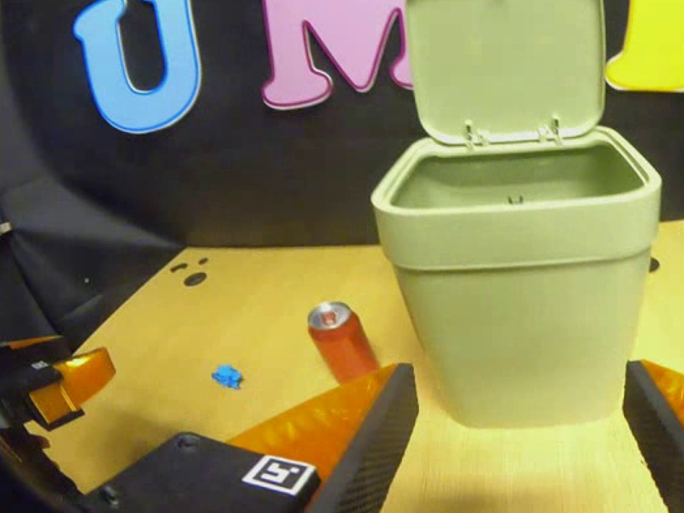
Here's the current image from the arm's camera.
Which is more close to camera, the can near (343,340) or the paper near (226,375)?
can

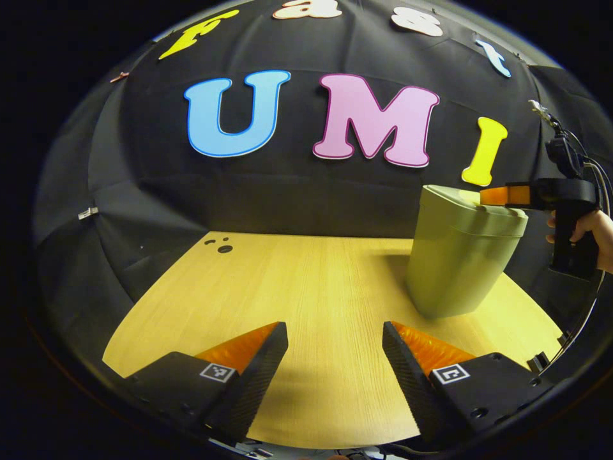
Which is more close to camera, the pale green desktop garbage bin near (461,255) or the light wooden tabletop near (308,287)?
pale green desktop garbage bin

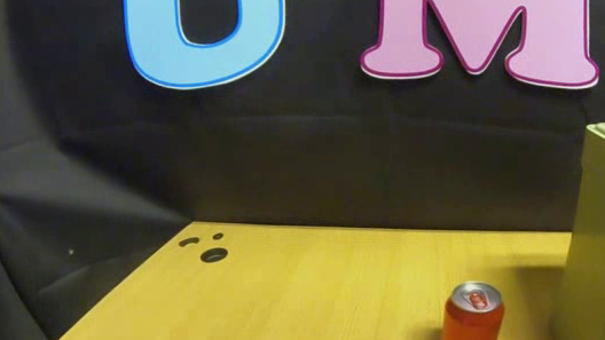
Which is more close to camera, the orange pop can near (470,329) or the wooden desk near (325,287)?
orange pop can

